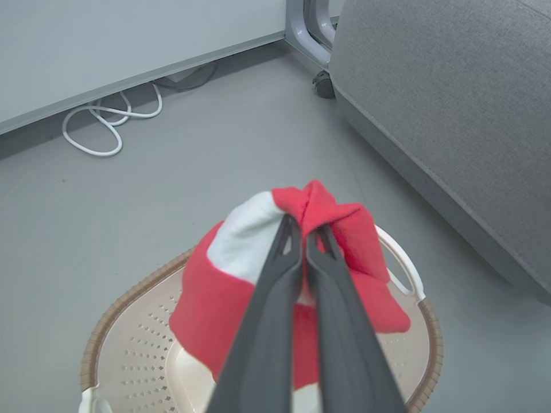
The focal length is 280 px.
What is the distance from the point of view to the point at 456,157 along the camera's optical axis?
0.329 meters

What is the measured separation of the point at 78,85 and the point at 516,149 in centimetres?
66.7

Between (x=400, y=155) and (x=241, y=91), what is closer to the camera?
(x=400, y=155)

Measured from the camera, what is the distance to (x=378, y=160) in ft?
1.814

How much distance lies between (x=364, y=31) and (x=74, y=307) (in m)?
0.570

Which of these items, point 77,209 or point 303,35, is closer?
point 77,209

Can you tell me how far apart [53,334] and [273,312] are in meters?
0.476

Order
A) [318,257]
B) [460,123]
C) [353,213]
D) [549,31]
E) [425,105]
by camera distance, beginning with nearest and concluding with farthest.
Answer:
[318,257] < [353,213] < [549,31] < [460,123] < [425,105]

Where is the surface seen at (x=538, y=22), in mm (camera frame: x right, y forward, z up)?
(245, 217, 174)

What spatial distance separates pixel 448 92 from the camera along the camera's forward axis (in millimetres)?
303

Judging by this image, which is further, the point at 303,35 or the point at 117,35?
the point at 303,35

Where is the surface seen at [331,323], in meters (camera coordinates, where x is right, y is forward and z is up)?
(0.012, 0.060, -0.025)

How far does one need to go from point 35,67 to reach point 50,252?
0.290 metres

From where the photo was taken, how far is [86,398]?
23.0 centimetres

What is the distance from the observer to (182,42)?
1.812 feet

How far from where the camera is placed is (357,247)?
100mm

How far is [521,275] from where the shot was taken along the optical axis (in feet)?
1.068

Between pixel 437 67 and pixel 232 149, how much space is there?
386 mm

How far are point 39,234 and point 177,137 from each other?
10.85 inches

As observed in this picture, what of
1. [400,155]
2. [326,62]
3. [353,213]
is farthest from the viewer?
[326,62]

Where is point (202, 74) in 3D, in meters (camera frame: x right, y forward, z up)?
(-0.169, 0.673, 0.312)

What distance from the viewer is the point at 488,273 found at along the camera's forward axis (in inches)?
16.77

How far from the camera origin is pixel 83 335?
1.330 feet
